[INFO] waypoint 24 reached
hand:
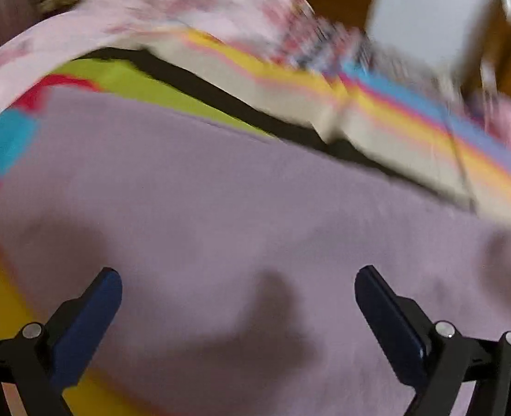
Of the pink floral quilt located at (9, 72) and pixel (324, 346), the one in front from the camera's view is pixel (324, 346).
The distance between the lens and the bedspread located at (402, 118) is 32.1 cm.
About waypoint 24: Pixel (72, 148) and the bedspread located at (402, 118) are 36.0 cm apart.
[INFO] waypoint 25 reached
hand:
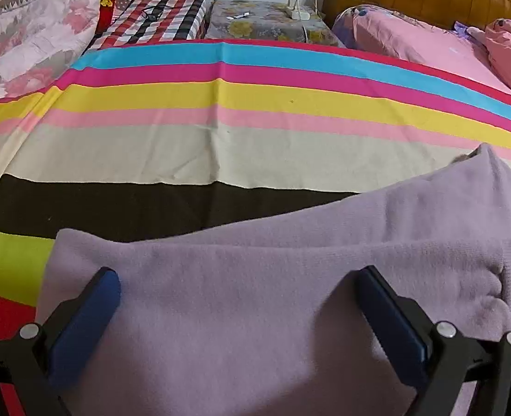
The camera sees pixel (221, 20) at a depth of 91.5 cm.
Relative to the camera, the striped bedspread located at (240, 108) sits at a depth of 22.6 cm.
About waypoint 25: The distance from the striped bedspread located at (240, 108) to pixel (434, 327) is 20.7 cm.
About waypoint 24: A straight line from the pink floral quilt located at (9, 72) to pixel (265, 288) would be 59.2 cm long.
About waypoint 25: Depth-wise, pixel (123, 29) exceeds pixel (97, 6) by 13.0 cm.
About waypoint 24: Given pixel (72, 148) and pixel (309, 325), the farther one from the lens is pixel (72, 148).
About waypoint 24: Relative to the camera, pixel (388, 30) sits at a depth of 114.8 cm.
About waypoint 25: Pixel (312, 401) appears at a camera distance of 8.6 cm.
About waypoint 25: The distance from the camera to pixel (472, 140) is 23.8 cm.
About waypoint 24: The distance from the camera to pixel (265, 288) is 14.5 cm.
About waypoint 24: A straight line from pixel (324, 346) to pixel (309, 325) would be 1.4 cm long.
